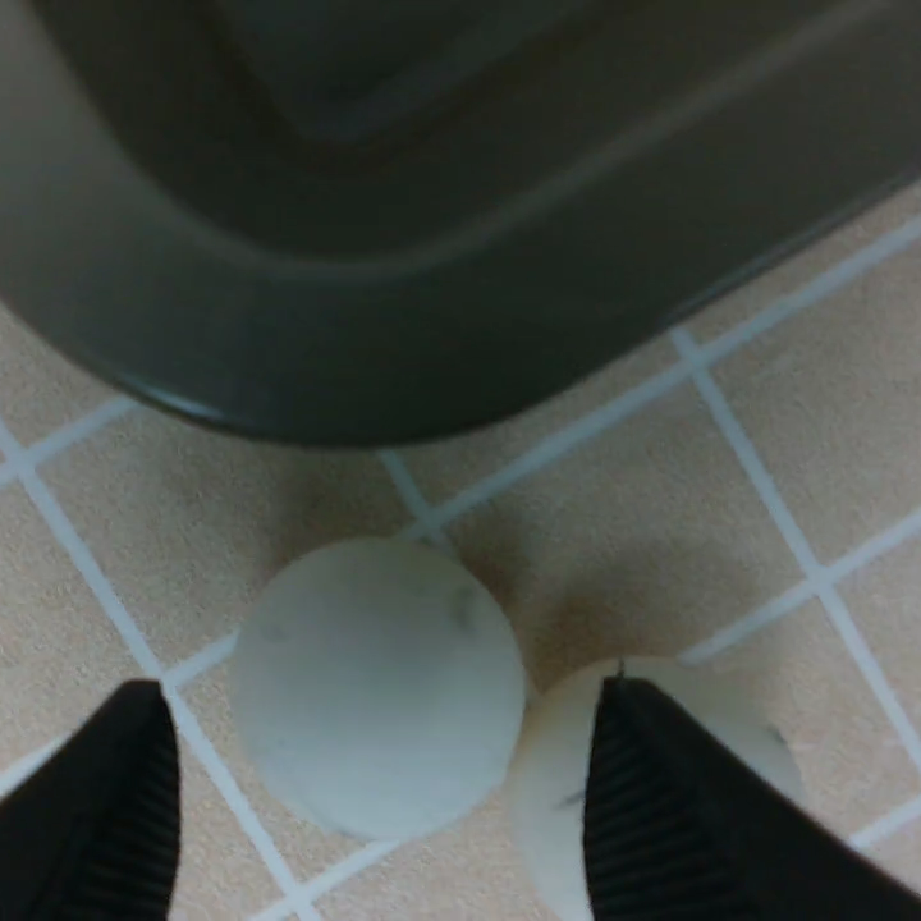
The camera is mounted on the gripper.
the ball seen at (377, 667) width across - 1.5 in
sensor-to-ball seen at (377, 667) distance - 5.7 in
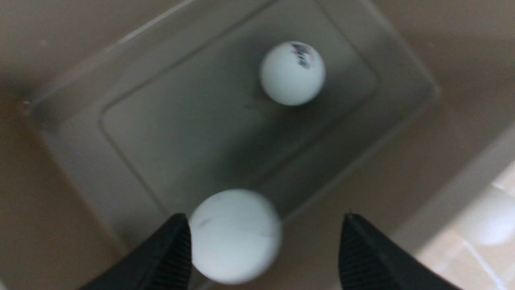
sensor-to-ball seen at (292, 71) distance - 8.8 in
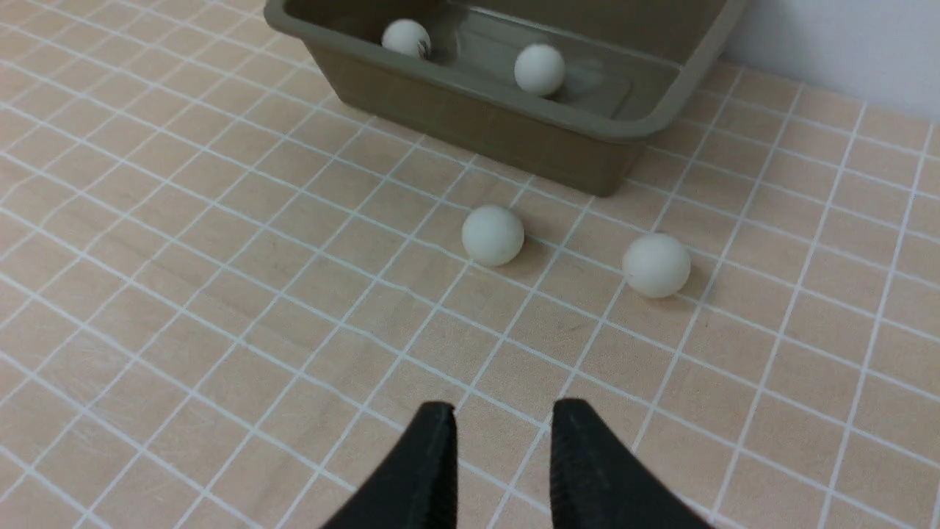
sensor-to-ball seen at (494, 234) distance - 16.4 in
